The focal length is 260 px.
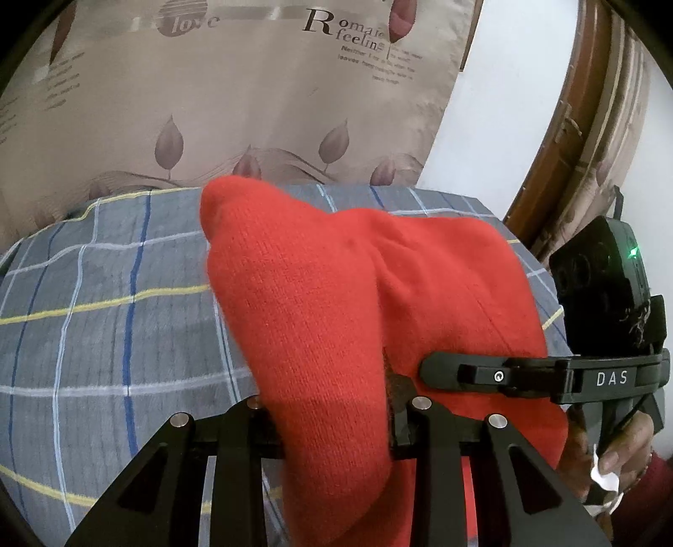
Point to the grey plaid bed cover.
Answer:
[105,328]

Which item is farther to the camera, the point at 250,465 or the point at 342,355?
the point at 342,355

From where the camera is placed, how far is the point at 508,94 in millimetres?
415

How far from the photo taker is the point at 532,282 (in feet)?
1.44

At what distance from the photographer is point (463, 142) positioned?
505 millimetres

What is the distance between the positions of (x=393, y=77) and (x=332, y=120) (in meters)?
0.14

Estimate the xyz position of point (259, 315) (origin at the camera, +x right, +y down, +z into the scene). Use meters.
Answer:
(-0.024, 0.010, 0.077)

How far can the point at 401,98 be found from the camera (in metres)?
0.38

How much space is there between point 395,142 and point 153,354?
1.714 feet

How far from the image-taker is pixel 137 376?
0.17 meters

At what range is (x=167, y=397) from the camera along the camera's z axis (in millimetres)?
171

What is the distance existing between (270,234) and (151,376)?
0.652 ft

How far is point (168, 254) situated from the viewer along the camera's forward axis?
0.932ft

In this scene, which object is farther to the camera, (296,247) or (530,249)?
(530,249)

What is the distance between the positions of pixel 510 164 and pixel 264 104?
2.353 ft

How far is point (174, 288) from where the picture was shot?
0.826 ft

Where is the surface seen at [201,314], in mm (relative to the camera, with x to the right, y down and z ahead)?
(-139, 32, 239)

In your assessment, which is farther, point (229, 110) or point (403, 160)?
point (403, 160)
